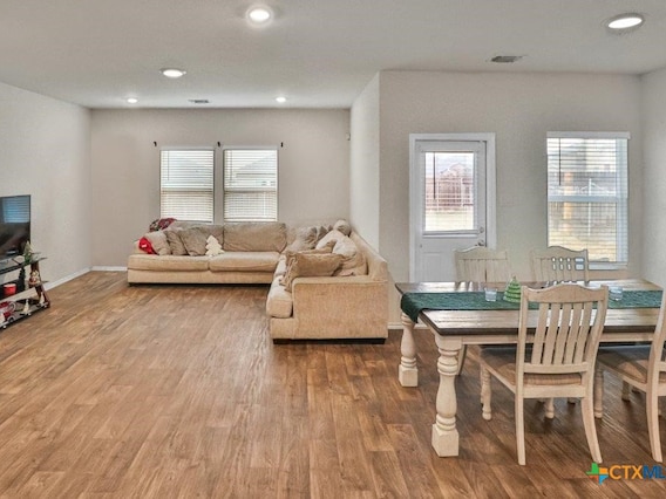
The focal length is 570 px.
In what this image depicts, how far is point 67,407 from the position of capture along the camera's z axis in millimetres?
3535

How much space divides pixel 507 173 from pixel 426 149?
829 millimetres

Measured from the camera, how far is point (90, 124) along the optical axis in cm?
887

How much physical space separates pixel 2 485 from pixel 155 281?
544cm

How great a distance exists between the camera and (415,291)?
384 centimetres

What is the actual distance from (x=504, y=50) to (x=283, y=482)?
148 inches

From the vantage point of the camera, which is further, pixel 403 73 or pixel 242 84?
pixel 242 84

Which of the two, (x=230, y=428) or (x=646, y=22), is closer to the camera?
(x=230, y=428)

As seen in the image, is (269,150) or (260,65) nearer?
(260,65)

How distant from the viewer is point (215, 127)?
8.92 meters

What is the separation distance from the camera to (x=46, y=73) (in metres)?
5.78

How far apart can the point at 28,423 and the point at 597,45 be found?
4.82 meters

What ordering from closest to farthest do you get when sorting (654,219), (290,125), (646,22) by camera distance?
(646,22)
(654,219)
(290,125)

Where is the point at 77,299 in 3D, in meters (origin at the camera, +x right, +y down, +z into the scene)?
(-3.12, 0.61, 6.92)

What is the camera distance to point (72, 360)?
4505mm

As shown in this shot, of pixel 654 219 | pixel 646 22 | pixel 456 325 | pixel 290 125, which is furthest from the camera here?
pixel 290 125

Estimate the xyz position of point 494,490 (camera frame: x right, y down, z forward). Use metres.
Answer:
(0.73, 1.10, 2.63)

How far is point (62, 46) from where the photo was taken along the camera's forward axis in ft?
15.2

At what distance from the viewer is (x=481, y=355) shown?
11.2 ft

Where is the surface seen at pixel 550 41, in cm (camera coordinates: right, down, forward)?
(167, -160, 444)

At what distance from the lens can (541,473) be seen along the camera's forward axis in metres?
2.79

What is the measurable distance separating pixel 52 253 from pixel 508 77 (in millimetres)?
6125

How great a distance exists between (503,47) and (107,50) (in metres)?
3.27
